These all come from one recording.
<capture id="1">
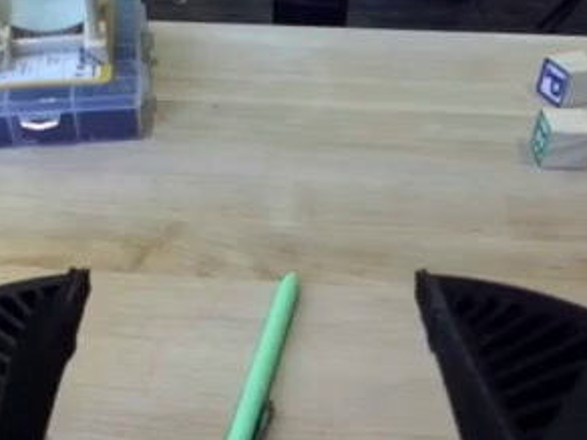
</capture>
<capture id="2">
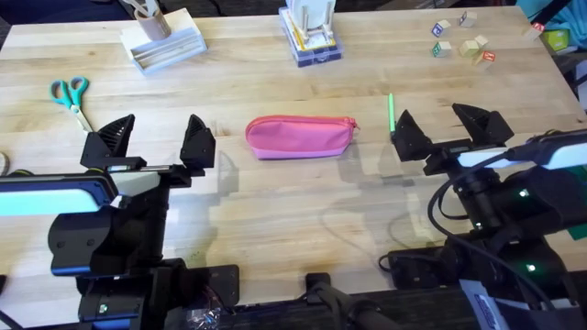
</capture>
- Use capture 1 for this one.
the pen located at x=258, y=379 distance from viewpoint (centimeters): 34.4
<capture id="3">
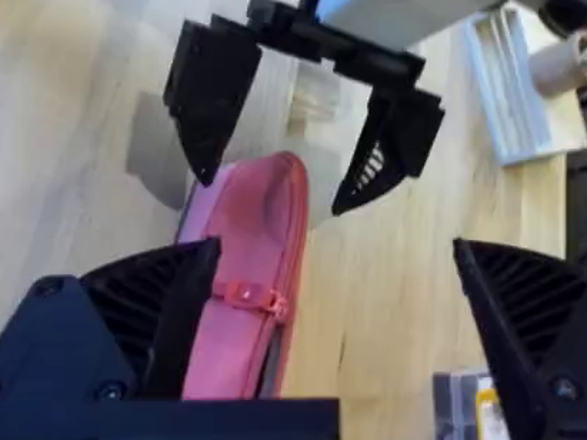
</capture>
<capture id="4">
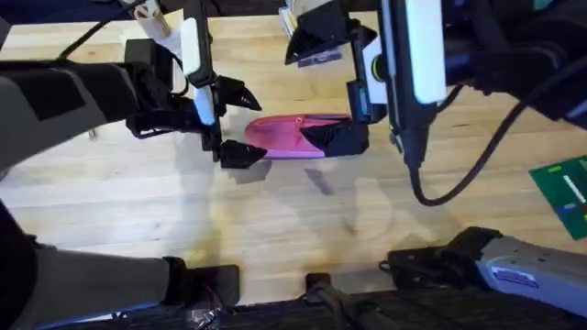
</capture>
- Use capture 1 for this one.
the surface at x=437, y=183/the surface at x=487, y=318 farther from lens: surface at x=437, y=183
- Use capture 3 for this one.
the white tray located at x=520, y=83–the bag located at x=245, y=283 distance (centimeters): 43.2
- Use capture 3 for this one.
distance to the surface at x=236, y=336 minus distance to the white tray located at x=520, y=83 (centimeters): -25.7
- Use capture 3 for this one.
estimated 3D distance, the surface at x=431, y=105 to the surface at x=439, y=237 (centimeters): 22.3
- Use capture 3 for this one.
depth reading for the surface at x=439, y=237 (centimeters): 53.0
